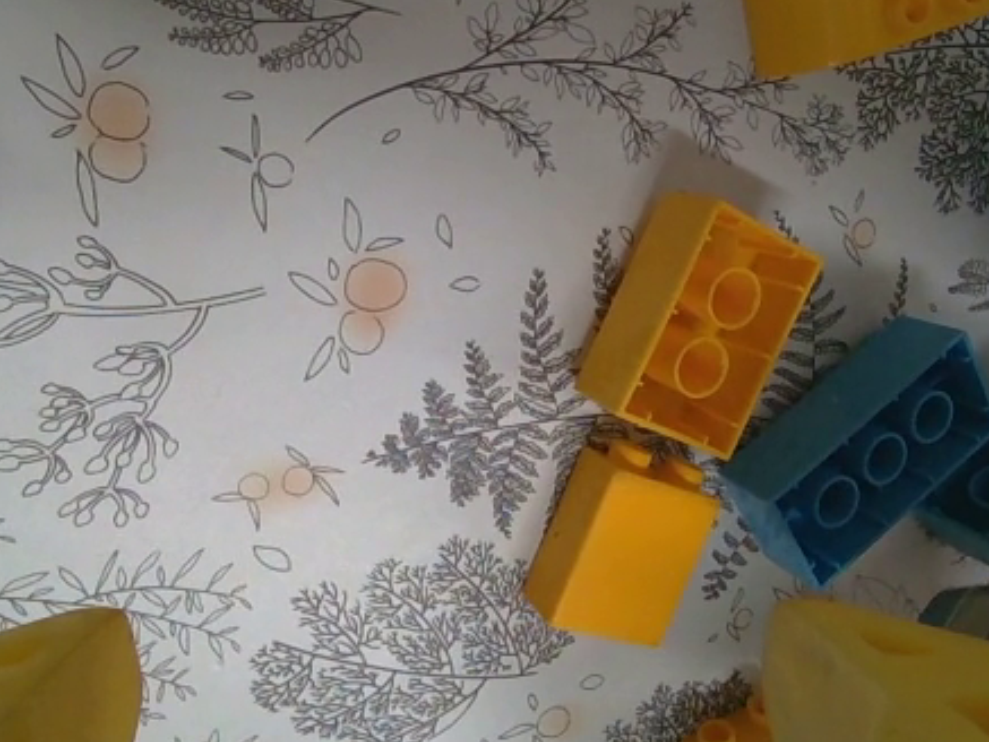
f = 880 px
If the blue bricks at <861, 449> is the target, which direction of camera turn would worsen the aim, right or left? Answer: left
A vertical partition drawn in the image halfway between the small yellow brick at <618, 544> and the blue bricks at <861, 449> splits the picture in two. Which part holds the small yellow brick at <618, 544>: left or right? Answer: left
